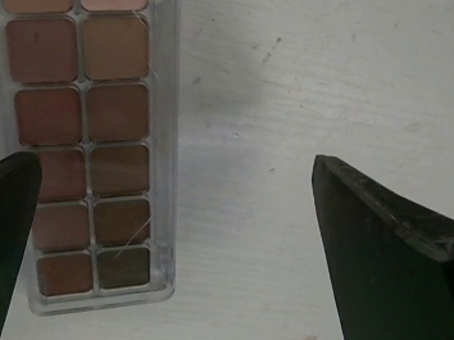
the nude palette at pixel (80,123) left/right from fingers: 0.030 meters to the left
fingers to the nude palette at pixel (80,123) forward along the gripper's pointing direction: 0.015 meters
